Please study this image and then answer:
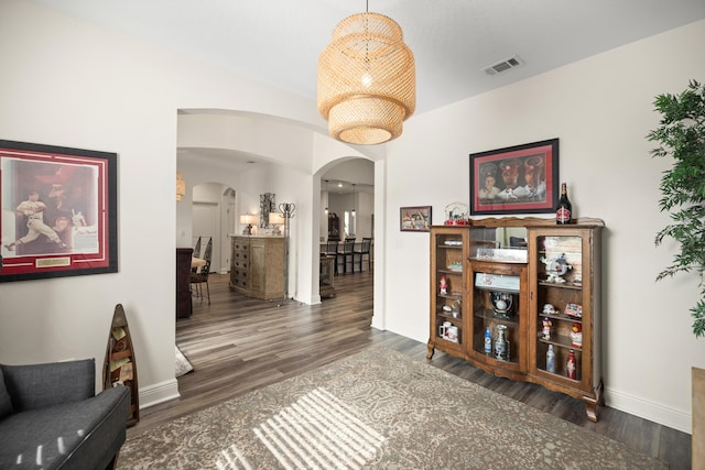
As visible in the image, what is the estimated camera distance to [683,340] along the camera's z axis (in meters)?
2.24

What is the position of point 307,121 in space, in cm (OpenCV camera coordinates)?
(-51, -129, 349)

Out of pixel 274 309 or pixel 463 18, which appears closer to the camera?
pixel 463 18

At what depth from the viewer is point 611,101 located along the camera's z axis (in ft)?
8.32

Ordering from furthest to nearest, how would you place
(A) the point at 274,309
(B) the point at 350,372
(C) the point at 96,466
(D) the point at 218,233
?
(D) the point at 218,233, (A) the point at 274,309, (B) the point at 350,372, (C) the point at 96,466

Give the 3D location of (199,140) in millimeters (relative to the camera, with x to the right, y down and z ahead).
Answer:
(-2447, -1519, 4930)

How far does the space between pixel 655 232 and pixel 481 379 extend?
186cm

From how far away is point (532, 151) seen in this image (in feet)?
9.71

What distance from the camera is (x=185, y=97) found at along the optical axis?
8.72 ft

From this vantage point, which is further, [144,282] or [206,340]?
[206,340]

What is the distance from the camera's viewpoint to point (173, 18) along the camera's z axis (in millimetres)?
2191

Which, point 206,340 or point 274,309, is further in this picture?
point 274,309

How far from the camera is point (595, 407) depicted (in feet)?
7.54

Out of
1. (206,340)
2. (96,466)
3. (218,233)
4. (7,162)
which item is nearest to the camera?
(96,466)

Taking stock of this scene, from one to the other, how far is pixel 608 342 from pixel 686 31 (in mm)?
2414

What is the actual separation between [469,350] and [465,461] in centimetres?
130

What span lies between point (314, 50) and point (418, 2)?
0.95 m

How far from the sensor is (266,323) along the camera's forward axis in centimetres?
456

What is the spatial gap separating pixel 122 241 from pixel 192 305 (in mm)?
3156

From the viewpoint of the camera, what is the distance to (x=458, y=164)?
11.7 feet

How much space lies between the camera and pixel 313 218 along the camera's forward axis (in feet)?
19.1

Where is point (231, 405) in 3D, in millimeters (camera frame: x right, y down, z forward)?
(-950, 1345, 2422)

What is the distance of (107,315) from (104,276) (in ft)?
0.95
